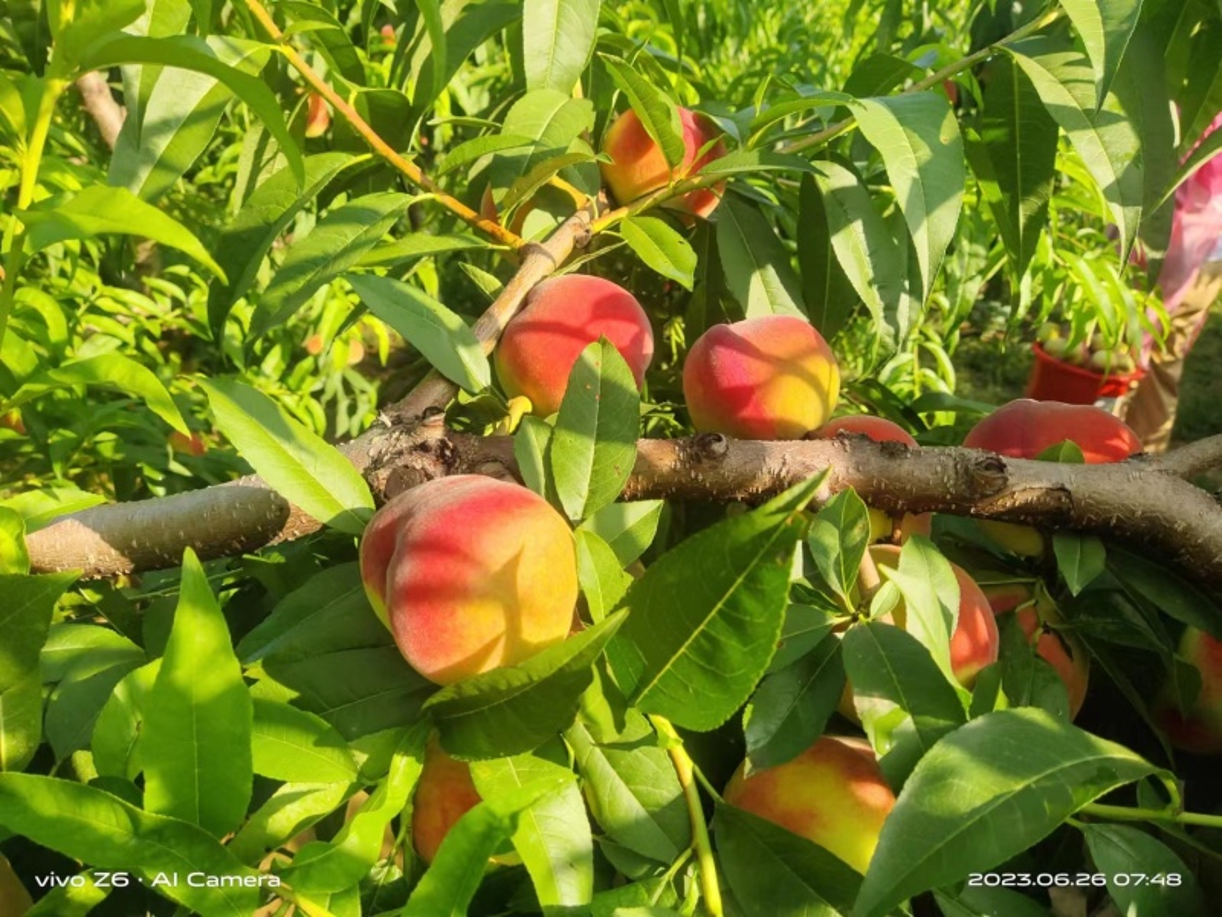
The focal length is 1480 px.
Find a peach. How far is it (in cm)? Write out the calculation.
Pixel: (469, 575)
Opposite edges: (361, 558), (576, 592)
Apparent span = √((576 - 361)² + (592 - 558)²) = 218 px
Physical span ≈ 7.7 cm
Distance = focal length · physical span / apparent span = 1480 · 7.7 / 218 = 52.3 cm
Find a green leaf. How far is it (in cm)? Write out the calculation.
Pixel: (199, 717)
Opposite edges: (190, 549), (202, 827)
Apparent span = √((202 - 190)² + (827 - 549)²) = 278 px
Physical span ≈ 8.5 cm
Distance = focal length · physical span / apparent span = 1480 · 8.5 / 278 = 45.3 cm
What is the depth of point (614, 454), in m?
0.567
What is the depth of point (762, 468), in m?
0.615
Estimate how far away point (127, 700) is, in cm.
50.0
